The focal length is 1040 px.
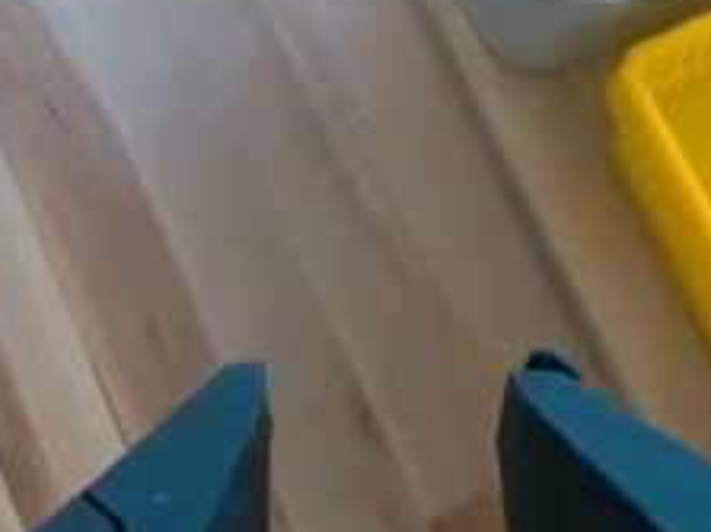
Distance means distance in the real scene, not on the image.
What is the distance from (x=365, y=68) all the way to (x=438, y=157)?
0.046 metres

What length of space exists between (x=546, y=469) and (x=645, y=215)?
0.317 m

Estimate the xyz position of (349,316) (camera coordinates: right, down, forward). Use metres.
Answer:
(-0.003, 0.019, 0.391)

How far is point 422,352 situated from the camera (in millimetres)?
390

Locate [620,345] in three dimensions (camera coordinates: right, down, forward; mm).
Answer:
(98, 30, 395)

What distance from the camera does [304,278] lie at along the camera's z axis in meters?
0.393

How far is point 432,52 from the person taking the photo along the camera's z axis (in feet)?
1.354

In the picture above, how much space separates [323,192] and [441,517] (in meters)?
0.128

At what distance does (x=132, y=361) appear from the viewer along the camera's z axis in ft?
1.257

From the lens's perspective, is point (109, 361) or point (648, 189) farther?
point (109, 361)

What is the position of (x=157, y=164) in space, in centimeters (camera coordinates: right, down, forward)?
(-7.7, -4.0, 39.8)

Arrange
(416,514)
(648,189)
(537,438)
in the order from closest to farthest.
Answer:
(537,438) → (648,189) → (416,514)

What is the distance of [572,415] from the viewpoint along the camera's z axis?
9.2cm

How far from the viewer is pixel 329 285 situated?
1.289 feet

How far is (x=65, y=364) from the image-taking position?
0.381 metres

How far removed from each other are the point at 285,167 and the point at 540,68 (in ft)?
0.342

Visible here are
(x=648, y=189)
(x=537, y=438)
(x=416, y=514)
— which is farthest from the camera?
(x=416, y=514)

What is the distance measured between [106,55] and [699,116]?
0.224 metres

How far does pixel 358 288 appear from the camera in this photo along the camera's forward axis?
1.290ft

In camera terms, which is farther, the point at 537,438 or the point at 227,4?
the point at 227,4

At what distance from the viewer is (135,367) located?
38.3 centimetres

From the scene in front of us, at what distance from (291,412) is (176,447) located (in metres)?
0.304
